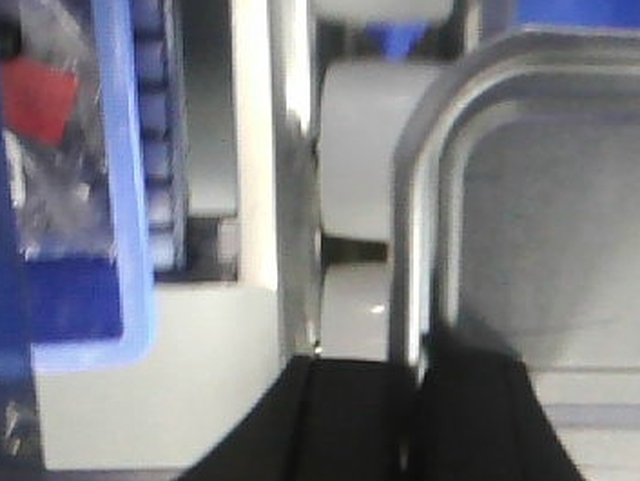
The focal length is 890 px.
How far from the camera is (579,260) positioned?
0.121 meters

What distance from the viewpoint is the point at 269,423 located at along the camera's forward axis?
0.096m

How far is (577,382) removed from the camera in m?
0.128

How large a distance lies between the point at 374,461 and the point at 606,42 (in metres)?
0.058

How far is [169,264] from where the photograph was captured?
0.663 m

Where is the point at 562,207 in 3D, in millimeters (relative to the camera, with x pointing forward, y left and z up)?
(117, -32, 4)

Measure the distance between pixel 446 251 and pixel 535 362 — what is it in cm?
2.3

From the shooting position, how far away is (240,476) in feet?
0.279

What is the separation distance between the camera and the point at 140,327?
586 mm

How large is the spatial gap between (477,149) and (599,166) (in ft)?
0.055

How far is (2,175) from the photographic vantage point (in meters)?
0.168

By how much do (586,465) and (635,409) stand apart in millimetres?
11

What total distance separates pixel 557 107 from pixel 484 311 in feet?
0.096

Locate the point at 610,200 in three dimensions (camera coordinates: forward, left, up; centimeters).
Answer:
(11.8, -3.9, 0.5)

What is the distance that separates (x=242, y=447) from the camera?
9.1 centimetres

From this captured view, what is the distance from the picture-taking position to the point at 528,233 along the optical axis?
11.8cm

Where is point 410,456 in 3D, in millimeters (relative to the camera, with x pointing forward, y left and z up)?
(101, -10, -24)
